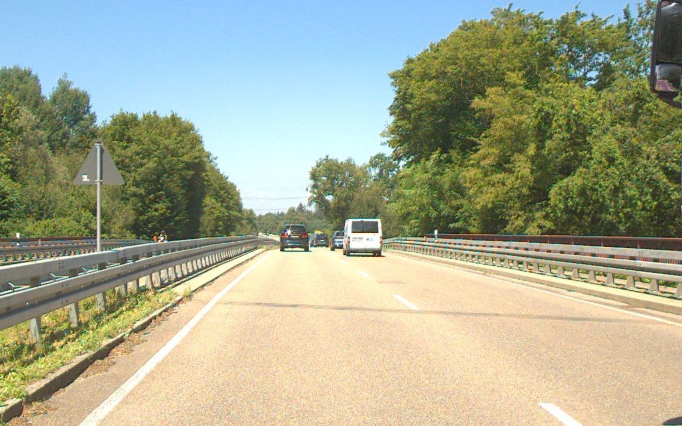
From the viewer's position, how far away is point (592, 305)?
53.0ft

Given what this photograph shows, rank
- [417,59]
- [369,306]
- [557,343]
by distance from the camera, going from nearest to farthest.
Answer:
[557,343] < [369,306] < [417,59]

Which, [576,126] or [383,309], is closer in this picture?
[383,309]

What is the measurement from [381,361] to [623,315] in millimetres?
5795

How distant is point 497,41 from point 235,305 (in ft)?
148

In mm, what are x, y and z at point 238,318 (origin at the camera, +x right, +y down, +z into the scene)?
(-1531, 1504, 14085)

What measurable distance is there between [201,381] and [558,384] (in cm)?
324

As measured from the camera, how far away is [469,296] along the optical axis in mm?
17914

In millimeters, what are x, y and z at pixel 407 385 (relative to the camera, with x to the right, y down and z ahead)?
(596, 1480, 8502)

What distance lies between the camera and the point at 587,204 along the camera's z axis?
54.1 metres

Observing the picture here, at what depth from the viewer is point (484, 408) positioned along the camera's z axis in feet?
24.5

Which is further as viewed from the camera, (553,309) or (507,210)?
(507,210)

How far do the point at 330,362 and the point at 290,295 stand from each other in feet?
27.6

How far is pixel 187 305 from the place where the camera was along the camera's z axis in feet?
52.9

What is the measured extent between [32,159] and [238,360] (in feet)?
237

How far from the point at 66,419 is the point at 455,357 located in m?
4.54

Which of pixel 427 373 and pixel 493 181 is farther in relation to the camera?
pixel 493 181

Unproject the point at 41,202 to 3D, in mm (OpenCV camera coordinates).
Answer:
(-23628, -790, 74128)

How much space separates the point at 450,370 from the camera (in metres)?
9.32

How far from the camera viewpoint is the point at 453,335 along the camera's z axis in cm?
1210

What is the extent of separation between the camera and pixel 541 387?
8.43 meters

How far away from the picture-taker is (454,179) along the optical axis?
5976 centimetres

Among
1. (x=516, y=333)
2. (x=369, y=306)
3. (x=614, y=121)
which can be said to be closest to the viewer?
(x=516, y=333)
